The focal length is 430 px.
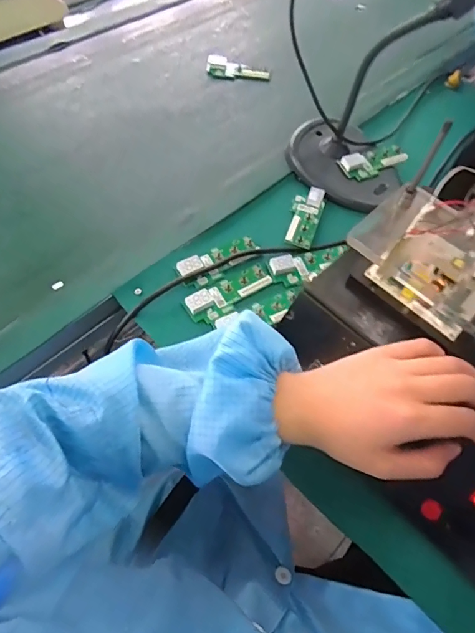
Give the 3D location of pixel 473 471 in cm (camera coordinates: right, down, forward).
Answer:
(18.8, 12.4, 34.1)

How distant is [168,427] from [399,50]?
2.402ft

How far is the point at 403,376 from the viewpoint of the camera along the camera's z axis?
29.0 cm

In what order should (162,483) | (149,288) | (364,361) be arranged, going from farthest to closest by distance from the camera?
(162,483), (149,288), (364,361)

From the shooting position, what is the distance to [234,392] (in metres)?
0.29

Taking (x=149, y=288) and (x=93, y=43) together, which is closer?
(x=149, y=288)

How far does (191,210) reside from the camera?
51.3 centimetres

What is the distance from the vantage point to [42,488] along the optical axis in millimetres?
257

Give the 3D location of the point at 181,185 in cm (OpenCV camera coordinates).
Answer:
(-7.0, -16.2, 53.1)

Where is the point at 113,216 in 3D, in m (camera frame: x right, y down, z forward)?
(-0.144, -0.116, 0.497)

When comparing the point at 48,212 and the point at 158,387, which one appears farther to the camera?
the point at 48,212

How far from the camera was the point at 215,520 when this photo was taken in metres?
0.52

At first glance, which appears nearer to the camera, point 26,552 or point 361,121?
point 26,552

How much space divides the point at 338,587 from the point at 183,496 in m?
0.21

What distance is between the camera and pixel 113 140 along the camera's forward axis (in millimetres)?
563

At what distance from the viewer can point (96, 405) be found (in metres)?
0.30

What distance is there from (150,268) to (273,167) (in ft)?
0.72

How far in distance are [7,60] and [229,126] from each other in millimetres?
371

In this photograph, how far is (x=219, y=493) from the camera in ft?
1.79

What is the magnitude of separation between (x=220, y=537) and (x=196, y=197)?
0.41 metres

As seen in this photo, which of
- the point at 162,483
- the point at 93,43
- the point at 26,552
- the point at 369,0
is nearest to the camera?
the point at 26,552

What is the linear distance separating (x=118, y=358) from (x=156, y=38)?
64.6cm

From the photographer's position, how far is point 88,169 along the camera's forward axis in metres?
0.53
